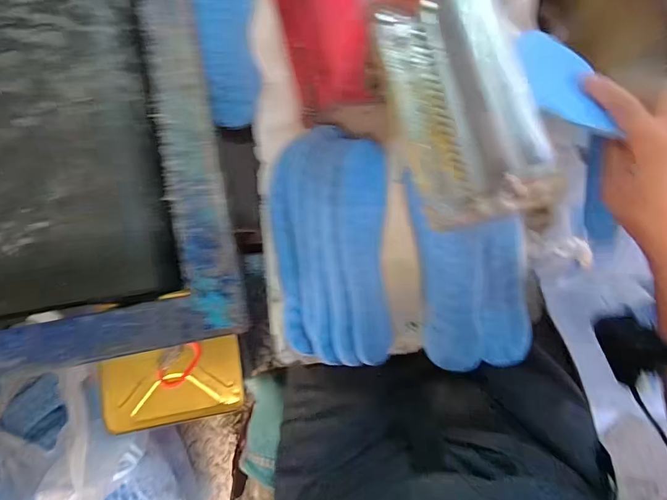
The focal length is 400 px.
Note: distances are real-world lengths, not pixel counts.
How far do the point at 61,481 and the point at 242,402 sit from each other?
0.32 metres

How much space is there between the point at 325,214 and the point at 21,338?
0.977ft

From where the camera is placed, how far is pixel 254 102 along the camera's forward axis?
0.49 meters

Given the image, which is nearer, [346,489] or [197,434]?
[346,489]

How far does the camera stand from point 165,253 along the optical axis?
38.4 cm

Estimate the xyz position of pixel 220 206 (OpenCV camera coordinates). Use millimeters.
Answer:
(-103, -40, 364)

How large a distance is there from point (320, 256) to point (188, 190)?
15.4cm

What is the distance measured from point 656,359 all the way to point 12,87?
0.62m

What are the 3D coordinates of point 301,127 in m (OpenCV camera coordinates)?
(-0.041, -0.155, 0.503)

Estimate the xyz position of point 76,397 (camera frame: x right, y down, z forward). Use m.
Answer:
(-0.461, 0.265, 0.713)

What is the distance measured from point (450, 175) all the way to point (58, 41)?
1.253ft

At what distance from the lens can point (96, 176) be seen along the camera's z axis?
374mm

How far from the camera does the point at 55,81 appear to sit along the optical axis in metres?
0.37

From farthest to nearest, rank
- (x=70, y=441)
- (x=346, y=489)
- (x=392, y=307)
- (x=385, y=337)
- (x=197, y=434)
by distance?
(x=197, y=434), (x=70, y=441), (x=392, y=307), (x=385, y=337), (x=346, y=489)

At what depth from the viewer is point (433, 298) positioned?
0.48 metres

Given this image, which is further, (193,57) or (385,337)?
(385,337)

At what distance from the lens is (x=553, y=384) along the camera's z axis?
518 mm

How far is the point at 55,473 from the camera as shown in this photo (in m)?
0.67

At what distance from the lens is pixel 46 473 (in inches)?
26.02

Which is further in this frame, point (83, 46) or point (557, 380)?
point (557, 380)

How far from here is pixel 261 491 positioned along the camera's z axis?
0.56m

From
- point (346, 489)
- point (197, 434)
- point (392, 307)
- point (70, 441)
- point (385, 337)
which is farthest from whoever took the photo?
point (197, 434)

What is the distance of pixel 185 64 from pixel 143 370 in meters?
0.53
